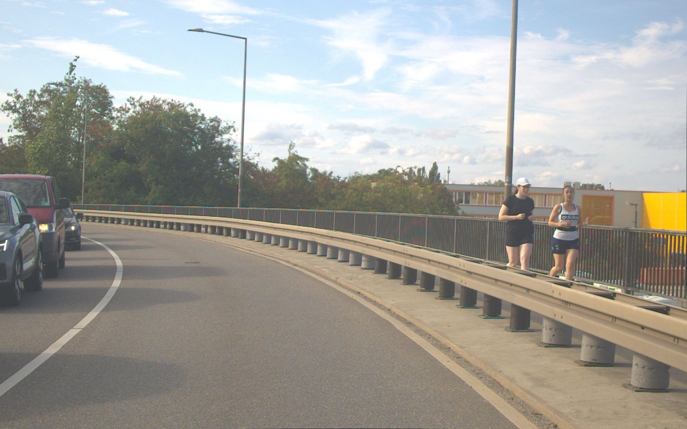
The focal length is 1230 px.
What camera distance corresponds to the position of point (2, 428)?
8109 mm

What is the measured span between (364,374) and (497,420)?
2346 millimetres

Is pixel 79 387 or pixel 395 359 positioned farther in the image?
pixel 395 359

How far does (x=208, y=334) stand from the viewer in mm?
13523

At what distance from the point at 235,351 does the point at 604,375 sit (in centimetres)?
382

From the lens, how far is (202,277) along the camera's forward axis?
22481 millimetres

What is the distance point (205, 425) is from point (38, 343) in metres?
5.12

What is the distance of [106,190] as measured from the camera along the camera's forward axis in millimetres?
79300

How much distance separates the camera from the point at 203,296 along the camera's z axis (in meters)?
18.2

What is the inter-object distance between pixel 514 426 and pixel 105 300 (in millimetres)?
10448

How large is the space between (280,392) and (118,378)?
1.57 metres

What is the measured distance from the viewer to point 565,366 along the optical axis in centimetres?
1038

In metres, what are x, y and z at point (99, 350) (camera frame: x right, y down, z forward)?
(-2.38, 1.37, 12.07)

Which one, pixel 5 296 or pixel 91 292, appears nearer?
pixel 5 296

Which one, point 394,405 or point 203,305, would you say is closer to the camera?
point 394,405

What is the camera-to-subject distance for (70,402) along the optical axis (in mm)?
9087

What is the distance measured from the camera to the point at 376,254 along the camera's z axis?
21727 mm

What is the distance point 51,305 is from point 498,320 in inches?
259

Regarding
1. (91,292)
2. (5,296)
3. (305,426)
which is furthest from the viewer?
(91,292)

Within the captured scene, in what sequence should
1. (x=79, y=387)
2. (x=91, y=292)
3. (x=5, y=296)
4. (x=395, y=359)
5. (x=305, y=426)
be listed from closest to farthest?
(x=305, y=426) → (x=79, y=387) → (x=395, y=359) → (x=5, y=296) → (x=91, y=292)

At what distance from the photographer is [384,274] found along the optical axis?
2194 centimetres

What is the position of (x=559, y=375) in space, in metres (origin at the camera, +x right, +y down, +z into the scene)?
(1.78, 1.34, 10.01)

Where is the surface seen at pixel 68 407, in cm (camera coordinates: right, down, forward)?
(-197, 142, 886)
